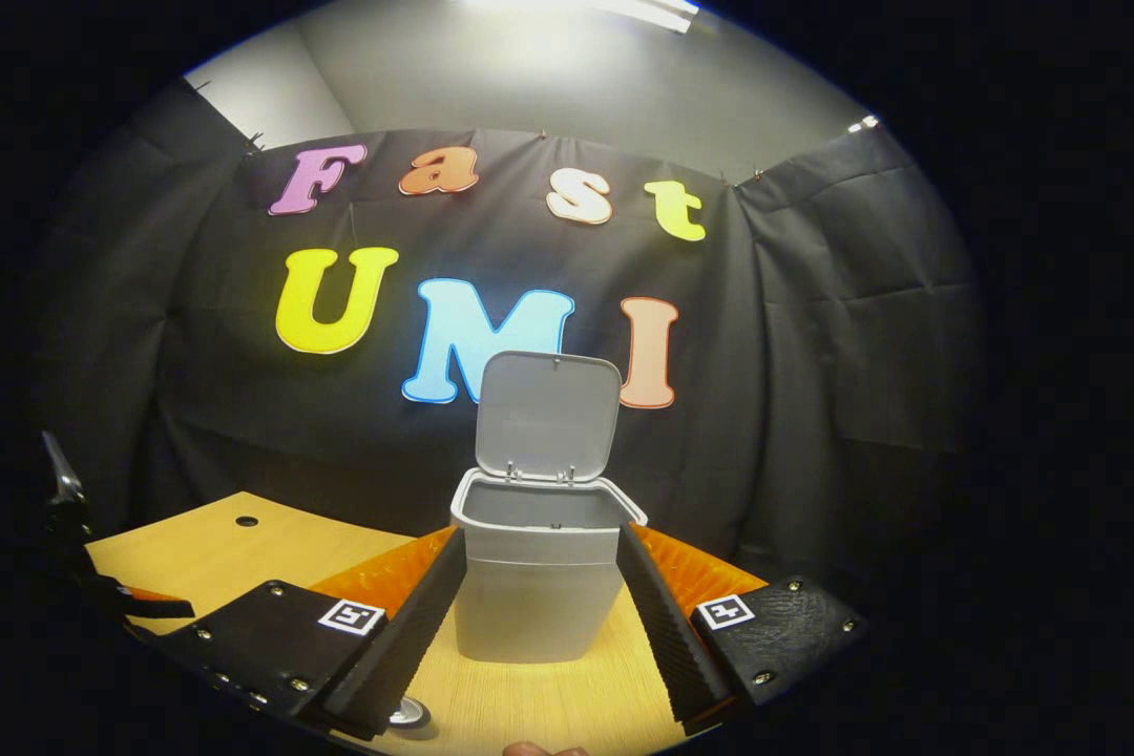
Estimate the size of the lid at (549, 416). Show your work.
Real span ≈ 19.0 cm
Edge pixels: (478, 409), (614, 423)
Apparent span = sqrt((614 - 478)^2 + (423 - 409)^2) = 137 px
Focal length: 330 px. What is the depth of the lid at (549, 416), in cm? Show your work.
Depth = focal length * real span / apparent span = 330 * 19.0 / 137 = 45.8 cm
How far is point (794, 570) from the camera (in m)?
0.591
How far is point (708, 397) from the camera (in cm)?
81.0
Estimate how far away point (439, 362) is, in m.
0.659
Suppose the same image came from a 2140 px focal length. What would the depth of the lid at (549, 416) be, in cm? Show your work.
Depth = focal length * real span / apparent span = 2140 * 19.0 / 137 = 296.8 cm
